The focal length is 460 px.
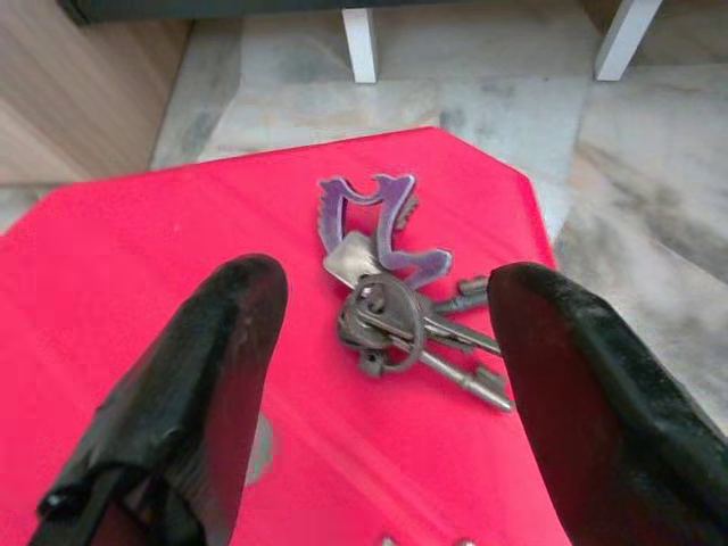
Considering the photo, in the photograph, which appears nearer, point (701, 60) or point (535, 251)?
point (535, 251)

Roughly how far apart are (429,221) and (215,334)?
14.6 centimetres

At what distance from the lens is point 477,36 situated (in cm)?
83.7

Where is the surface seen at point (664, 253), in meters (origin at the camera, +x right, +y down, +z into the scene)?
(0.430, -0.021, 0.641)

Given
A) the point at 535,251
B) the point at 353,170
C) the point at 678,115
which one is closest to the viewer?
the point at 535,251

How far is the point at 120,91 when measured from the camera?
2.348 ft

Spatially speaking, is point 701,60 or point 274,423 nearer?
point 274,423

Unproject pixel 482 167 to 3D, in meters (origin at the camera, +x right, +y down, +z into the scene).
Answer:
(0.056, -0.046, 0.209)

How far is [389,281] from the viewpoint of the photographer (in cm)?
18.0

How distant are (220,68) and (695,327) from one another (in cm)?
90.1

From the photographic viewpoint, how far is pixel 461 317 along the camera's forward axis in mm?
181

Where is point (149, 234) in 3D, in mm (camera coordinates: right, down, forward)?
(-99, -15, 214)

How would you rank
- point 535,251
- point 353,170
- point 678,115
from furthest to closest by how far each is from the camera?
point 678,115 → point 353,170 → point 535,251

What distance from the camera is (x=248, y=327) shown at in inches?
2.85

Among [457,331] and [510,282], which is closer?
[510,282]

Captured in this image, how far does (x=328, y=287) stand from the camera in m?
0.192

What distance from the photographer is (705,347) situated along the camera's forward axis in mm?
582

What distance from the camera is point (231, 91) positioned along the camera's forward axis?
860mm

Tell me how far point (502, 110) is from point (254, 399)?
79.7cm

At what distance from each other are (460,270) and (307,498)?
0.103 metres

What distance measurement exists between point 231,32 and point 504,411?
3.173 ft

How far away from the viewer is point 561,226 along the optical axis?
2.230ft

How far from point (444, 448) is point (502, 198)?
0.353 ft
